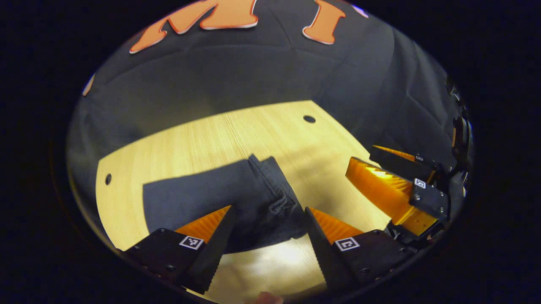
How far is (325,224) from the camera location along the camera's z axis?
10.7 cm

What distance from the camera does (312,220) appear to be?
12.2cm

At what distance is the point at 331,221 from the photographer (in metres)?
0.110

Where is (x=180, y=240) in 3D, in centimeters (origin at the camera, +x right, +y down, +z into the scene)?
(-6.4, 7.0, 6.1)

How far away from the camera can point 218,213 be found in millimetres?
135

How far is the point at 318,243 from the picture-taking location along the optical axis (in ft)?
0.295

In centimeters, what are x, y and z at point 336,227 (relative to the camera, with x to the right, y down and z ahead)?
(6.1, 7.7, 9.6)

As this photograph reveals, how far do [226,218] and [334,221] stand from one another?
0.391 ft

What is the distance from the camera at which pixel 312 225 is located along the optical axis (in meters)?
0.120

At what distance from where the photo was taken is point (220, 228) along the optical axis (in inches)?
4.18

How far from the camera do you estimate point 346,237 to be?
7.6 cm

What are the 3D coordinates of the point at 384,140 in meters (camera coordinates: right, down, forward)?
(0.648, -0.090, 0.559)

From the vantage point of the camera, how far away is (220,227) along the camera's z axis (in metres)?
0.109
